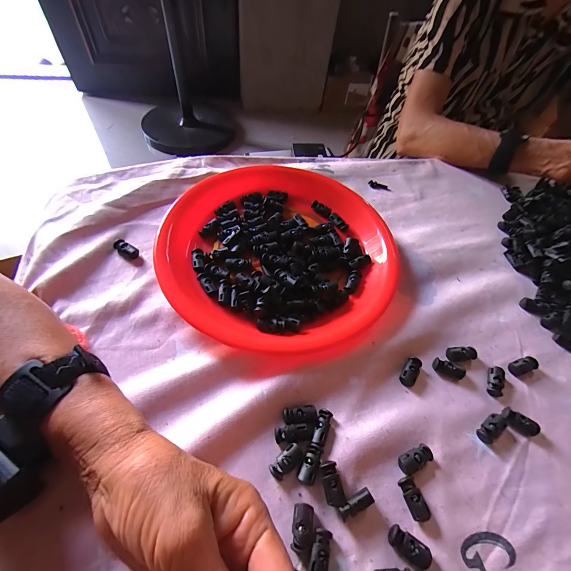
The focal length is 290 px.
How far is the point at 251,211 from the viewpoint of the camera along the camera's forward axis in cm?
36.3

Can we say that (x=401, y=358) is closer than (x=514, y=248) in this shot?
Yes

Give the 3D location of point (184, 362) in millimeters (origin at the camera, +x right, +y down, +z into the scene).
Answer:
(-91, 70, 267)

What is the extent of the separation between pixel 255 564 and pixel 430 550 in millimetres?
134

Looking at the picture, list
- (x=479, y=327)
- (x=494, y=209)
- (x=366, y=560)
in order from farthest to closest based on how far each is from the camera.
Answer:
1. (x=494, y=209)
2. (x=479, y=327)
3. (x=366, y=560)

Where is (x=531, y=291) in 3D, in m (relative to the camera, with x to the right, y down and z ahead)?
(0.291, 0.007, 0.349)

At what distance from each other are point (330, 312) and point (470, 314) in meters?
0.156

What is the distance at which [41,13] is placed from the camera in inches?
41.81

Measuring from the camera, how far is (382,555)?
0.674 feet

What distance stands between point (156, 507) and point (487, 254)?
1.390ft

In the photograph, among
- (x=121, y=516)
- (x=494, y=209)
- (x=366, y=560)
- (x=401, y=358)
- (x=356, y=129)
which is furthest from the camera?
(x=356, y=129)

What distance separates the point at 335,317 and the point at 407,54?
2.299 feet

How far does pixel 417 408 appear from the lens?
10.34 inches

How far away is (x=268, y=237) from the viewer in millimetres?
332

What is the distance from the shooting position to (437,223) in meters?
0.401

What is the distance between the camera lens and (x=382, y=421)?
0.253m

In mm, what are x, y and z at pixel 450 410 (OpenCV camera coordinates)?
(149, 113, 266)

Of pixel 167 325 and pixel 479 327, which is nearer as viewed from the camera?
pixel 167 325

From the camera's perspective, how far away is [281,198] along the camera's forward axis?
0.385 meters

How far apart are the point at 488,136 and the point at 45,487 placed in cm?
64.3

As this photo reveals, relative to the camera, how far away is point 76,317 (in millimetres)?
275

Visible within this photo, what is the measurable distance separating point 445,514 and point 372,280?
20.8 centimetres

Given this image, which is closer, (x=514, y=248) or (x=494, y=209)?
(x=514, y=248)
